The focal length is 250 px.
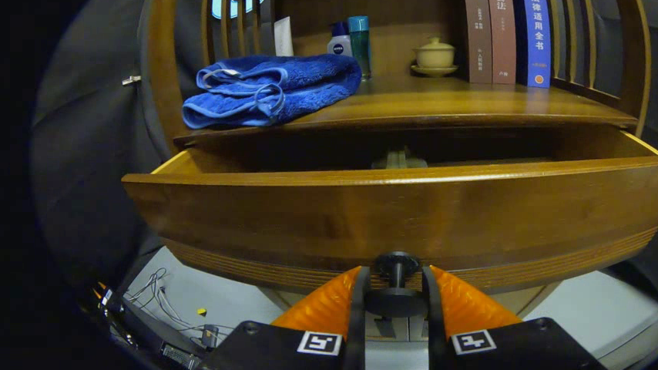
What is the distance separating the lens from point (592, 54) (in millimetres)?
133

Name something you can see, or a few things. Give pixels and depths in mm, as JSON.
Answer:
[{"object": "countertop", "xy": [454, 102], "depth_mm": 201}, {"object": "lidded cup", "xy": [434, 56], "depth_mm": 337}, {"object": "dark knob", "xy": [395, 299], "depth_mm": 108}, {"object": "drawer", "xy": [407, 218], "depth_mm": 122}, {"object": "folded blue towel", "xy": [270, 88], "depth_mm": 210}]

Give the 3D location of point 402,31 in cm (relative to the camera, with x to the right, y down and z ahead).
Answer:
(12.6, -35.1, 40.1)

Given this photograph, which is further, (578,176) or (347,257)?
(347,257)

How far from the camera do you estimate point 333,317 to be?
0.091m

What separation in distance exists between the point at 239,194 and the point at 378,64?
1.496ft

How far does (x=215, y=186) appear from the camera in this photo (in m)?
0.148

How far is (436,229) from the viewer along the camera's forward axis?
122 millimetres

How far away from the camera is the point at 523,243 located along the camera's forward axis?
113 millimetres

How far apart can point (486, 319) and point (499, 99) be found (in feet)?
0.769

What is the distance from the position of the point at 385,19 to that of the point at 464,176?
1.559 ft

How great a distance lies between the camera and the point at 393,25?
1.307ft

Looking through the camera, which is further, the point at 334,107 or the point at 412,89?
the point at 412,89

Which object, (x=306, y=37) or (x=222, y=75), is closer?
(x=222, y=75)

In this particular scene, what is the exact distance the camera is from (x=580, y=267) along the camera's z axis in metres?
0.101

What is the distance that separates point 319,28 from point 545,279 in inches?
23.41

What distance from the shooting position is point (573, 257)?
4.20 inches

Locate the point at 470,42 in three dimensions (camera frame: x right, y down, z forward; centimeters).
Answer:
(18.5, -23.3, 25.9)
